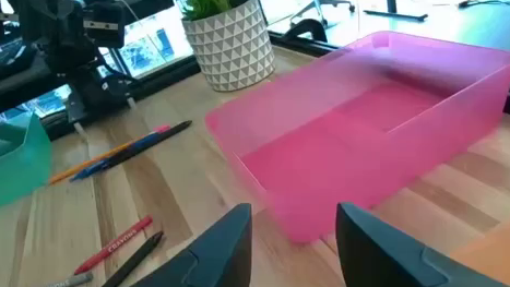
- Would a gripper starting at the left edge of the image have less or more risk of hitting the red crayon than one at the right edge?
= more
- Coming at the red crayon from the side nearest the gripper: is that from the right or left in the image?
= right
